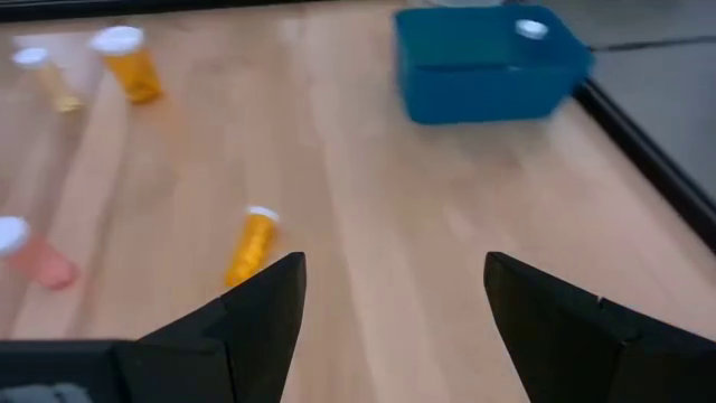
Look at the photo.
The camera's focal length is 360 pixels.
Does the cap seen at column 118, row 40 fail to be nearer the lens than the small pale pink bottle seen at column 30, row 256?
Yes.
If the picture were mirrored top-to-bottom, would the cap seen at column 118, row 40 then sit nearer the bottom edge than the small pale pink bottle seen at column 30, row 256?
Yes.
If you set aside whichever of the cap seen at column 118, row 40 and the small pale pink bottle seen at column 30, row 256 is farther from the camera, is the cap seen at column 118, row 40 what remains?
No.
